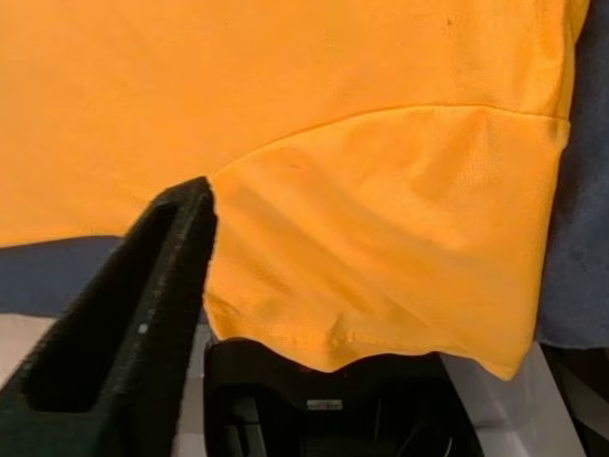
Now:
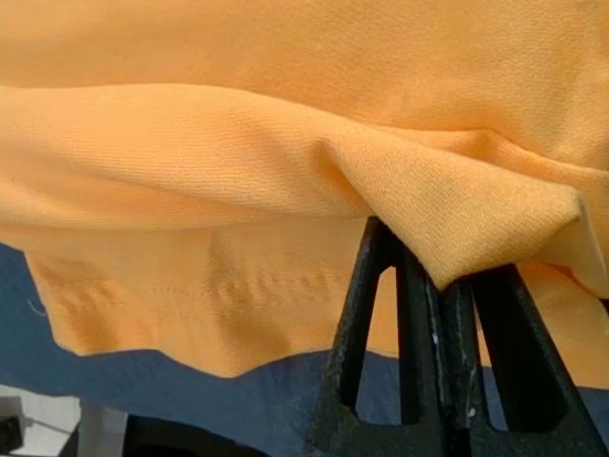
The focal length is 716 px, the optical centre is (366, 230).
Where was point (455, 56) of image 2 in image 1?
[465, 61]
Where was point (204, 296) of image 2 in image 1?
[321, 223]
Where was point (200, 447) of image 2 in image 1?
[269, 379]
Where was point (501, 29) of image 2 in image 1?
[490, 44]
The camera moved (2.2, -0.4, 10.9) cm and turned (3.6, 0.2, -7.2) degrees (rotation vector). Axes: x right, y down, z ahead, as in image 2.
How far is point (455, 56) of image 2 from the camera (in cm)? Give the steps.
Match in image 1: (465, 61)
Lens distortion: small
Corrected for the turn = (465, 61) rotated by (-3.6, -0.2, 7.2) degrees = (479, 121)
Shift in y = 121 - 56 = 65 px
Pixels from centre = 121 - 230 = -109 px
Depth = (focal length × move down - pixels from centre × move ahead) / shift = (716 × (-0.4) - (-109) × 10.9) / 65 = (-286.4 - (-1188.1)) / 65 = 901.7 / 65 = 13.9 cm
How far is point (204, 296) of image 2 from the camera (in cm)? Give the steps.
Match in image 1: (321, 223)
Lens distortion: small
Corrected for the turn = (321, 223) rotated by (-3.6, -0.2, 7.2) degrees = (317, 262)
Shift in x = 317 - 204 = 113 px
Pixels from centre = 317 - 366 = -49 px
Depth = (focal length × move right - pixels from centre × move ahead) / shift = (716 × 2.2 - (-49) × 10.9) / 113 = (1575.2 - (-534.1)) / 113 = 2109.3 / 113 = 18.7 cm
